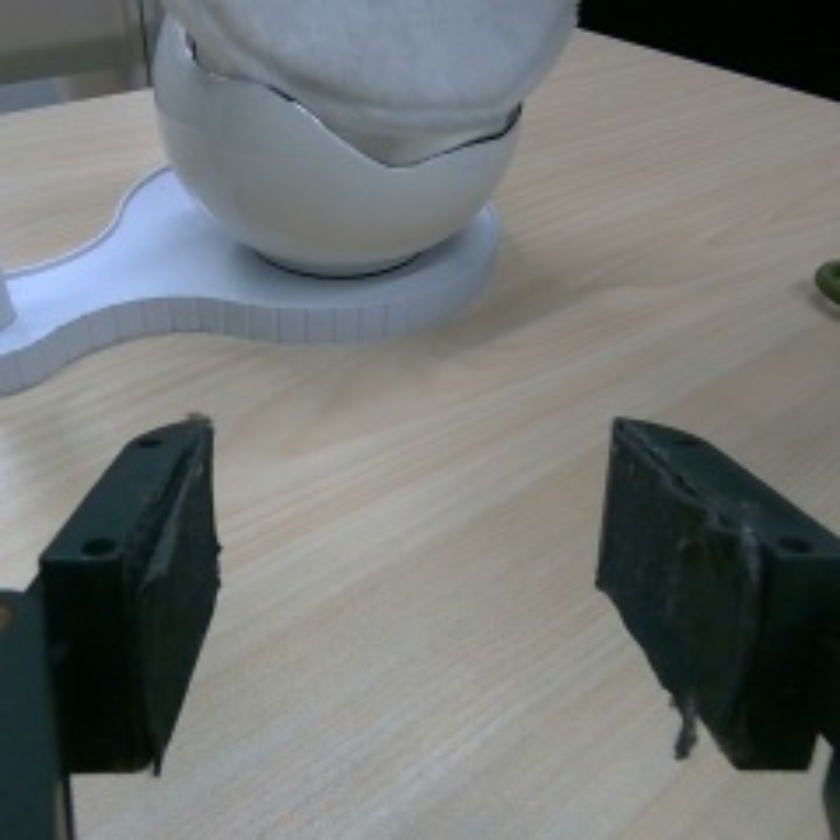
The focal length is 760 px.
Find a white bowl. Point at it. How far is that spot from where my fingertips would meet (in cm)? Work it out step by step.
Where the fingertips would meet: at (414, 471), depth ≈ 11.4 cm
White bowl: at (337, 215), depth ≈ 24.7 cm
Forward = object depth - fingertip depth = 24.7 - 11.4 = 13.3 cm
Right of the fingertips ≈ -1.4 cm
Down from the fingertips ≈ -7.4 cm
Total distance = √(forward² + right² + down²) = √(13.3² + (-1.4)² + (-7.4)²) = 15.3 cm
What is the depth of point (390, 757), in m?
0.161
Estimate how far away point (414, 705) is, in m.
0.171
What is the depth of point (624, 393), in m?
0.264
